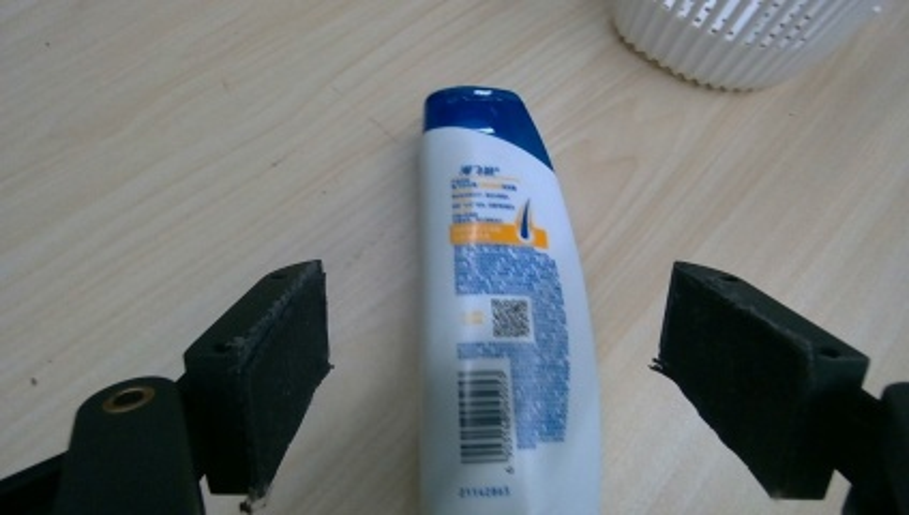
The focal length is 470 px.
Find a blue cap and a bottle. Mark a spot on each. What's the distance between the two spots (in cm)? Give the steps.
Blue cap: at (487, 110), depth ≈ 18.2 cm
Bottle: at (509, 432), depth ≈ 13.8 cm
Gap in the image plane ≈ 10.9 cm
Depth gap = 18.2 - 13.8 = 4.4 cm
Total distance = sqrt(gap in the image plane^2 + depth gap^2) = sqrt(10.9^2 + 4.4^2) = 11.8 cm
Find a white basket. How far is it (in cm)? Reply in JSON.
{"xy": [734, 43], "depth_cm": 21.0}
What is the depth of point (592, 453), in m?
0.14
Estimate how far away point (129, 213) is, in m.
0.19
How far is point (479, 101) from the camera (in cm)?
18.4
